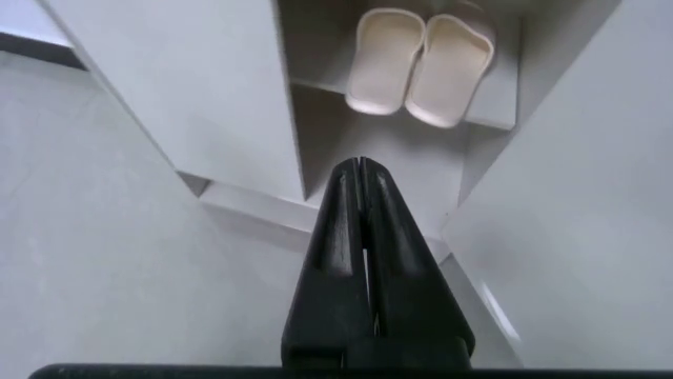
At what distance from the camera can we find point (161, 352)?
685mm

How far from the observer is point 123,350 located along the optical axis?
69.4 centimetres

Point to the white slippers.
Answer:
[422, 47]

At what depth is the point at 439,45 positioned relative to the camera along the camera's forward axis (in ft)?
1.58

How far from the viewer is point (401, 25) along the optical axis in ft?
1.62

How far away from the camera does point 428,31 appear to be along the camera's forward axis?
474 mm
